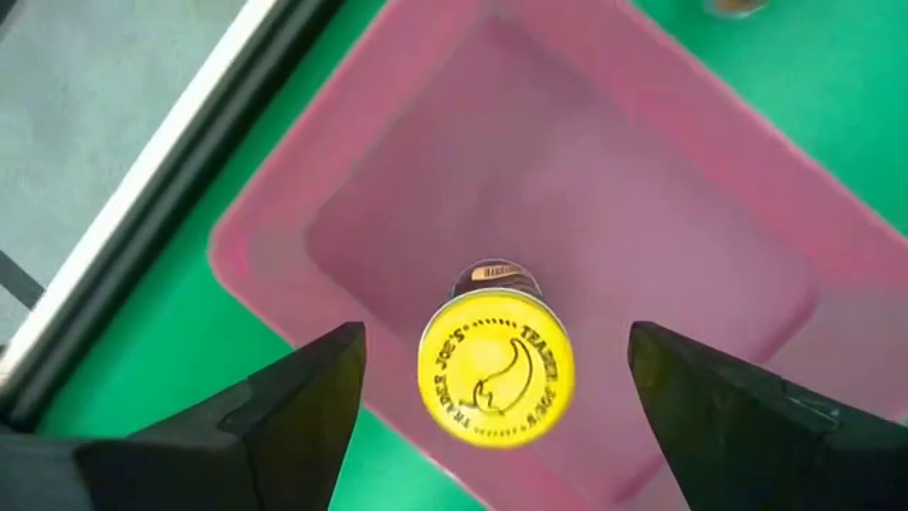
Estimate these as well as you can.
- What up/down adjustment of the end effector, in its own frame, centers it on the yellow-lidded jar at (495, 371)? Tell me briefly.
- It's 2.4 cm down in the gripper's frame.
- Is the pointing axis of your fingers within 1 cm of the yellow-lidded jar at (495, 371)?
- No.
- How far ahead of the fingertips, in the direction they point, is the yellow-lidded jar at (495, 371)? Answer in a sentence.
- In the gripper's forward direction, the gap from the tips to the yellow-lidded jar at (495, 371) measures 2.4 cm.
